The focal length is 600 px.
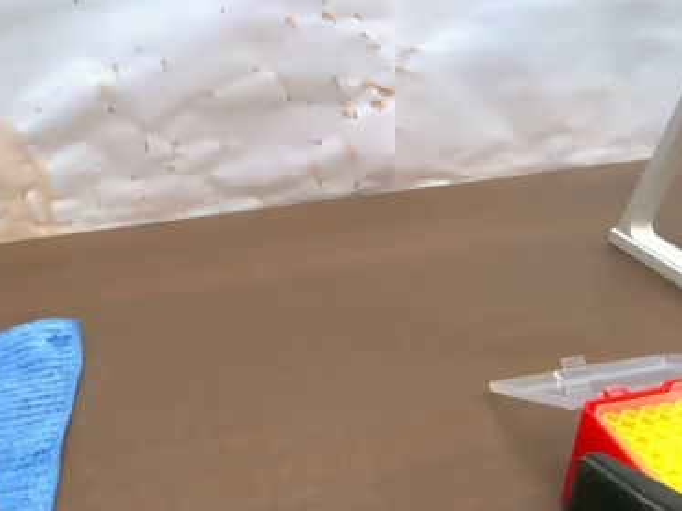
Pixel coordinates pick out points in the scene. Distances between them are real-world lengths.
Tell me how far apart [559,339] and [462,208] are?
0.219m

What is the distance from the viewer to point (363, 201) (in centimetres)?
63.3

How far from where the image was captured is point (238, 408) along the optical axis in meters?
0.354

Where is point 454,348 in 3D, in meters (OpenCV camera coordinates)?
(0.076, 0.063, 0.414)

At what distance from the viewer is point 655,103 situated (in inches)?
28.60

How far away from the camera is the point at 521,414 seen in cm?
36.0

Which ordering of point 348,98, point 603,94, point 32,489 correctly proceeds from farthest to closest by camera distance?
point 603,94, point 348,98, point 32,489

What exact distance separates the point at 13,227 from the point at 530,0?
0.560 m

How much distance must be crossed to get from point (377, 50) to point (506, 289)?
0.271 m

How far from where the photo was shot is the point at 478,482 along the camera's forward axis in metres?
0.314

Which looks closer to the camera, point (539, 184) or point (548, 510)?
point (548, 510)

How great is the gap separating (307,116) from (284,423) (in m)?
0.347

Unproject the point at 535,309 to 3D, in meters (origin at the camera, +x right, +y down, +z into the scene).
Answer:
(0.141, 0.040, 0.458)

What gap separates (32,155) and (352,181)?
12.59 inches

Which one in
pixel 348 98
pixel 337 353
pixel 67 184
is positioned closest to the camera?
pixel 337 353

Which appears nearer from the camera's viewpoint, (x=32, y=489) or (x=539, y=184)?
(x=32, y=489)

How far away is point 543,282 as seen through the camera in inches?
19.44

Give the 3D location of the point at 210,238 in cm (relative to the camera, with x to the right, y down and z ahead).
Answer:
(-12.4, -1.6, 55.6)

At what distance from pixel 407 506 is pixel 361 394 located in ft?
0.276

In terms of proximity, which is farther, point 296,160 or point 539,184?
point 539,184

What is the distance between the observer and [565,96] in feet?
2.253

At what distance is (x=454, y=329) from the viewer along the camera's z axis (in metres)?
0.434

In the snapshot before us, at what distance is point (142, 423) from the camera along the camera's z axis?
34.1cm
